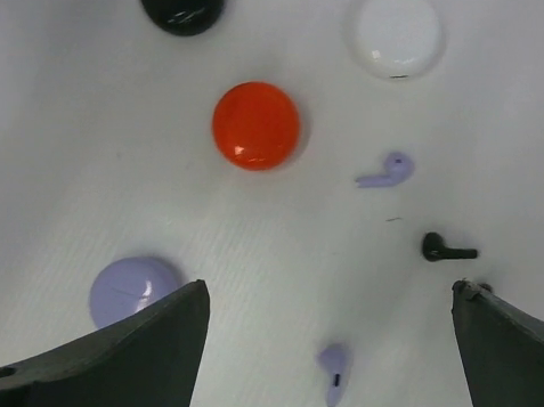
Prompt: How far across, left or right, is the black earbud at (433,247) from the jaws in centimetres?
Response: right by 5.6 centimeters

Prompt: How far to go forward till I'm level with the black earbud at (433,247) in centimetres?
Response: 6.8 centimeters

